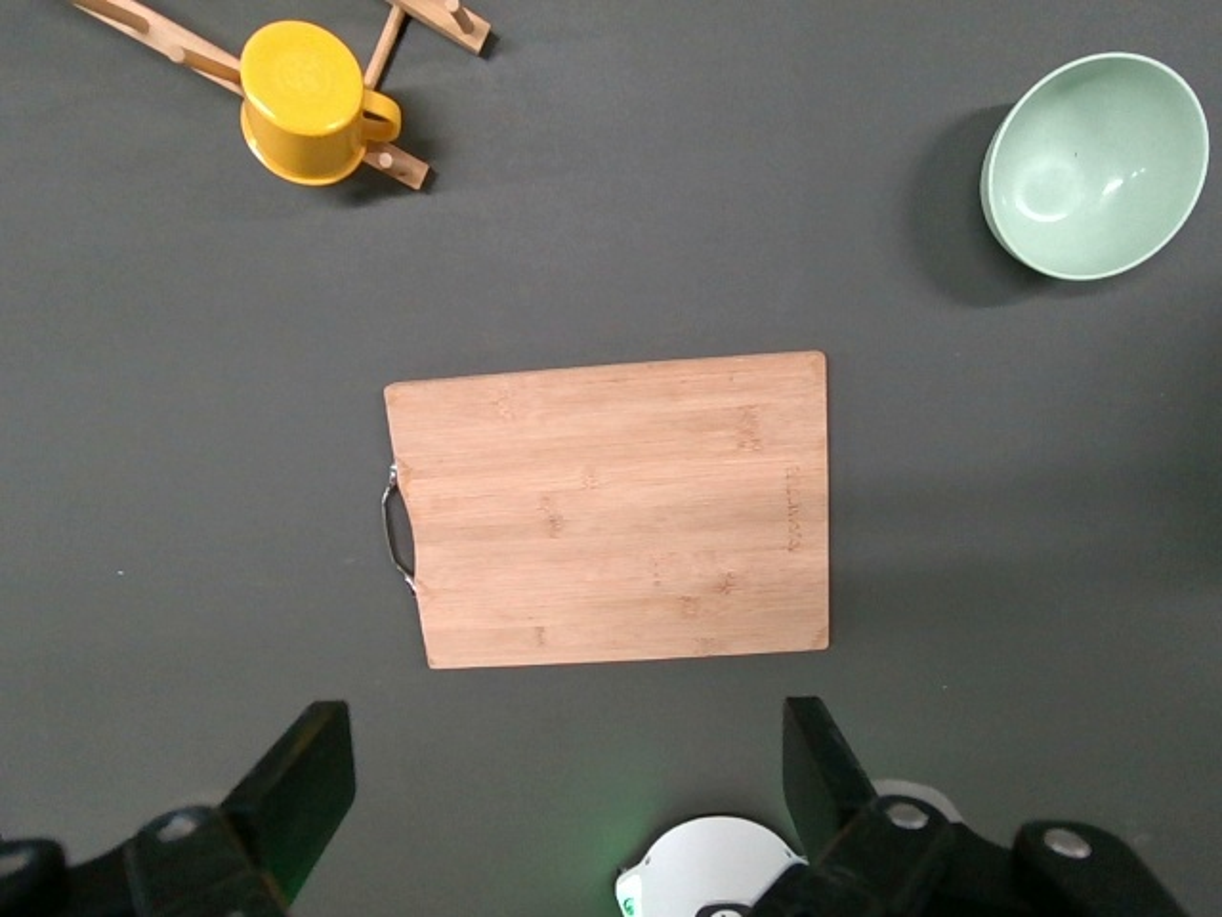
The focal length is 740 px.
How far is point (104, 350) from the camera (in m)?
0.572
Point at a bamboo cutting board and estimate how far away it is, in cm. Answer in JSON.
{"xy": [611, 505], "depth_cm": 57.5}
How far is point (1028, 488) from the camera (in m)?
0.567
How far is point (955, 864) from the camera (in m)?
0.099
